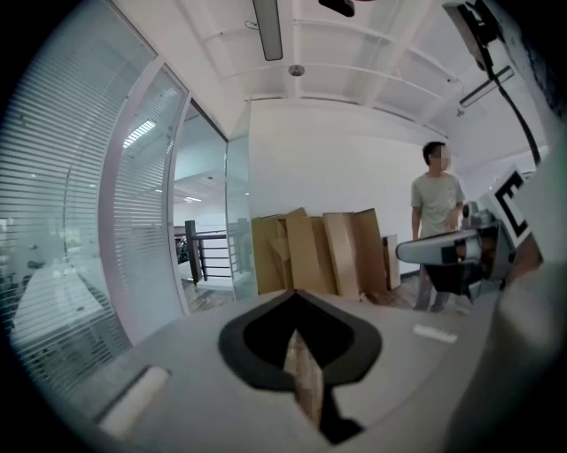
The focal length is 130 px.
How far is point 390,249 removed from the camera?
1.574m

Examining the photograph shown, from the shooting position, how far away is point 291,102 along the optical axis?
1.879 metres

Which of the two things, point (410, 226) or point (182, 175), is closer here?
point (410, 226)

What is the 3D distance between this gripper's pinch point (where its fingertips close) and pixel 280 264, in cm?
141.5

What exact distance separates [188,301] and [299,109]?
3504 mm

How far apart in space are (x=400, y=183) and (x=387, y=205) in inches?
18.47

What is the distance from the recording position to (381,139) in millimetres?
1726

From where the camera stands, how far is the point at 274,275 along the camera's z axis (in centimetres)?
148.2

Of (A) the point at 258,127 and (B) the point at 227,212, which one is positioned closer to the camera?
(B) the point at 227,212

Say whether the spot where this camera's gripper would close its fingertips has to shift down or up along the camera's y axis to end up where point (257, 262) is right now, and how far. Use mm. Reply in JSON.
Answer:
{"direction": "down", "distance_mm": 393}

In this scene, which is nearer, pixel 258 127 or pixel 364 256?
pixel 364 256

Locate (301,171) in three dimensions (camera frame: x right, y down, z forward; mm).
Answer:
(180, -714, 1727)

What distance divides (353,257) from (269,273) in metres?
1.006

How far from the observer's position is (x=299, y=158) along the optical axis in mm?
1743

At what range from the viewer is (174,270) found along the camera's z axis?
0.684m

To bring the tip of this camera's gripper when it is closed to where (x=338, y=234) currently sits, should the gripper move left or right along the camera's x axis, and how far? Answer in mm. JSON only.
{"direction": "right", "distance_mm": 562}

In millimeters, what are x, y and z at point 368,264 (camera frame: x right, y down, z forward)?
(1035, 536, 1543)

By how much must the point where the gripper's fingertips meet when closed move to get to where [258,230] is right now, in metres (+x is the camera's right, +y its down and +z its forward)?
(-0.363, 0.025, 1.439)

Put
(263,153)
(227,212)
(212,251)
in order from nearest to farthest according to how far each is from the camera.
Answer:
(227,212), (263,153), (212,251)

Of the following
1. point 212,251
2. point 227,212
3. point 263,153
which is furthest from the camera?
point 212,251

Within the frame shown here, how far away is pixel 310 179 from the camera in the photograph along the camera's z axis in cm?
171.3

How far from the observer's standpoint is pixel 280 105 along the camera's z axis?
187.7cm

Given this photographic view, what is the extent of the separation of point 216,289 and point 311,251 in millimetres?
1735

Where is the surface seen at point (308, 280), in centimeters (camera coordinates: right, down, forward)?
(21.4, 59.0, 132.6)

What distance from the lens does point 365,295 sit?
1456 mm

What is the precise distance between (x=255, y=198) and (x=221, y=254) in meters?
1.170

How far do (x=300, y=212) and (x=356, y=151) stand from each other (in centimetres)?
127.9
